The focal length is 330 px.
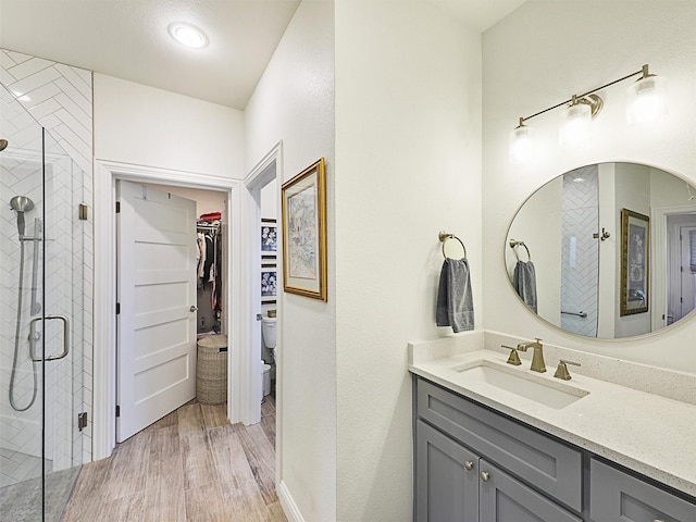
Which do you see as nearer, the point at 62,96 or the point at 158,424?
the point at 62,96

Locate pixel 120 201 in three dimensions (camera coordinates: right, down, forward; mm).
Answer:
(-1771, -461, 2529)

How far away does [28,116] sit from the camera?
1.78 m

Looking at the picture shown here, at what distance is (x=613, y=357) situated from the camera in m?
1.32

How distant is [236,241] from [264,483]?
5.89 ft

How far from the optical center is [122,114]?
2373mm

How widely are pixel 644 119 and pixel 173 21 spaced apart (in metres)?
2.28

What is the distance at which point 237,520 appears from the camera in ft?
5.77

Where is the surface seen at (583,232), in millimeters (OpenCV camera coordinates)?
(1052, -129, 1454)

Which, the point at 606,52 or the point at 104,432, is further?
the point at 104,432

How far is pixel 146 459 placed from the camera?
7.56 feet

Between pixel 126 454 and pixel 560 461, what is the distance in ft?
9.07

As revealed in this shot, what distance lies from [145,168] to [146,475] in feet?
7.00

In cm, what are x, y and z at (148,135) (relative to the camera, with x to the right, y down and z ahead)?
(-151, -95, 246)

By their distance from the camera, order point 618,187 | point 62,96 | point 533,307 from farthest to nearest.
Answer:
point 62,96, point 533,307, point 618,187

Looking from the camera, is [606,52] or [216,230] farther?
[216,230]

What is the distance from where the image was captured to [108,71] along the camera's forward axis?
7.45 feet

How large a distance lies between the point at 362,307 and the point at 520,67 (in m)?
1.46

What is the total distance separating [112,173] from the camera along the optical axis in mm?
2367

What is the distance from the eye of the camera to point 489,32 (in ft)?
5.90

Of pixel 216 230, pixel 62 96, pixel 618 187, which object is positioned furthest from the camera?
pixel 216 230

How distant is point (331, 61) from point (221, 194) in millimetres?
3655

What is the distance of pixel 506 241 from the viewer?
171 centimetres
